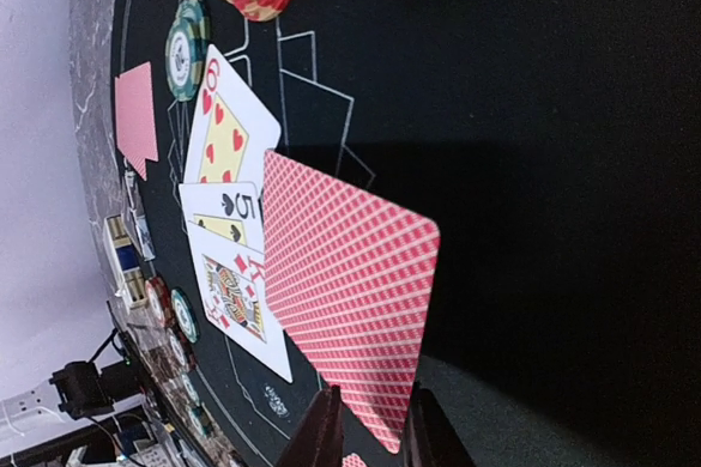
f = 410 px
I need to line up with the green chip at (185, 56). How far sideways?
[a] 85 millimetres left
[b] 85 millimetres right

[a]

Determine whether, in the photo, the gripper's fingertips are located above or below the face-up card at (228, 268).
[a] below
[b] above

[a]

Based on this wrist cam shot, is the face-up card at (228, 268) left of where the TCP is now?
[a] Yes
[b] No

[a]

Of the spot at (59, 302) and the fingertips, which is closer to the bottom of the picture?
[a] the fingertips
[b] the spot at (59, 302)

[a]

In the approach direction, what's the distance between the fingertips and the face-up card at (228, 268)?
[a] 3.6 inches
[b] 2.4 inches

[a]

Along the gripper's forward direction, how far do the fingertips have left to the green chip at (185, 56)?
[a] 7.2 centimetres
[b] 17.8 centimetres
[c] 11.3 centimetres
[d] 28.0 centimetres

[c]

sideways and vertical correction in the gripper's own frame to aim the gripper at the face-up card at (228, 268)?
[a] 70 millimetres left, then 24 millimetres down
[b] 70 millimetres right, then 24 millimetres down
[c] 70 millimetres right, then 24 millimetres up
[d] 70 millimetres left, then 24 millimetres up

[a]

